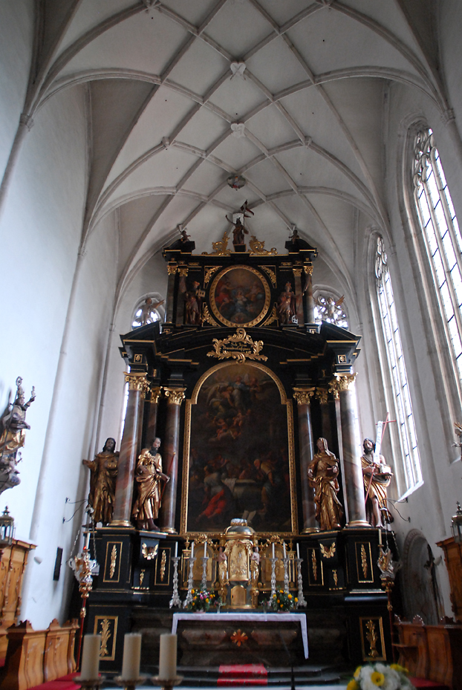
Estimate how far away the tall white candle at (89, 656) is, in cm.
319.1
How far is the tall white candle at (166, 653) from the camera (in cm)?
317.2
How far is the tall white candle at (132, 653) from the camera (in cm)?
312.9
